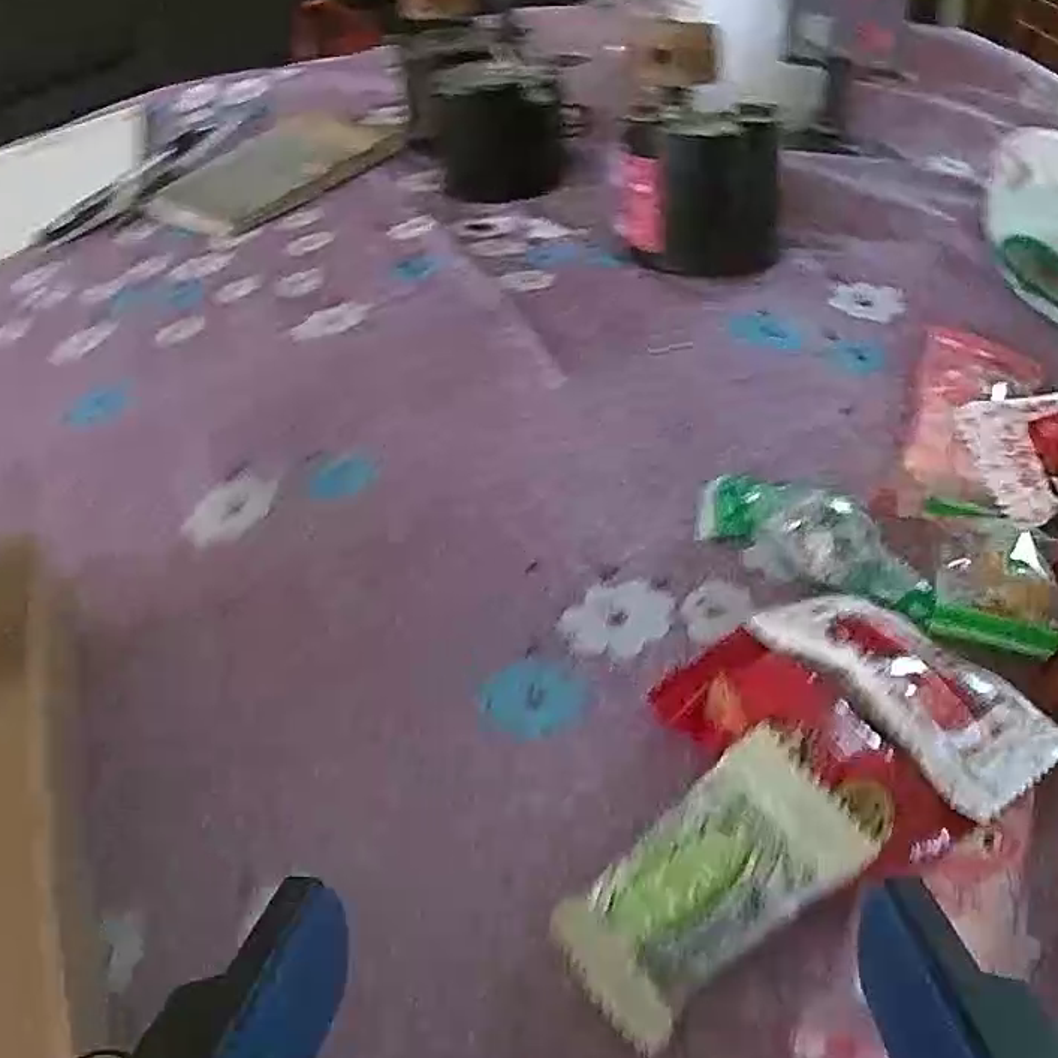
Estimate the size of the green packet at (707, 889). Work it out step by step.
Physical size ≈ 5.7 cm
Edge pixels: (590, 997), (821, 786)
Size in the image = √((821 − 590)² + (997 − 786)²) = 313 px
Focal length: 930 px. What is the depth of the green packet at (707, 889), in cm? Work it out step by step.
Distance = focal length × physical size / size in the image = 930 × 5.7 / 313 = 16.9 cm
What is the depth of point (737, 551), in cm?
22.9
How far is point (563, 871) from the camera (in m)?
0.176
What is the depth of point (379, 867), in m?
0.176
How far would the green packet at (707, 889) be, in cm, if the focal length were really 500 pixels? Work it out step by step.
Distance = focal length × physical size / size in the image = 500 × 5.7 / 313 = 9.1 cm
